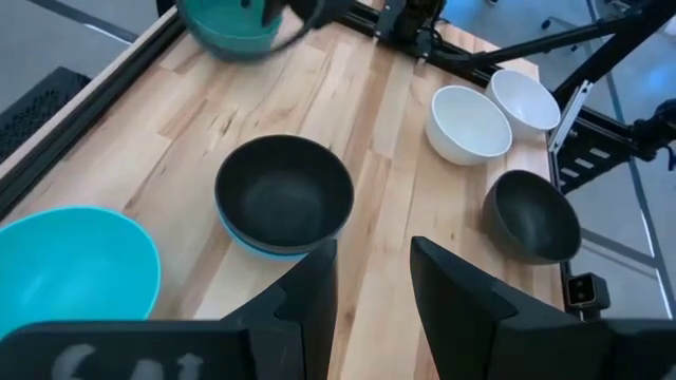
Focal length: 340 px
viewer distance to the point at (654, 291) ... 180.7 centimeters.
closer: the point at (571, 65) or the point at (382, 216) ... The point at (382, 216).
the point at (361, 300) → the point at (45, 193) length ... 39.2 centimeters.
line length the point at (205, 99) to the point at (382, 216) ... 32.2 centimeters.
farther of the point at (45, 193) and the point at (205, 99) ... The point at (205, 99).
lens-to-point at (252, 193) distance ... 40.9 centimeters.
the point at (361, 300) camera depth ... 43.6 centimeters.
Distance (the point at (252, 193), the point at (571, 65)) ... 326.5 centimeters.
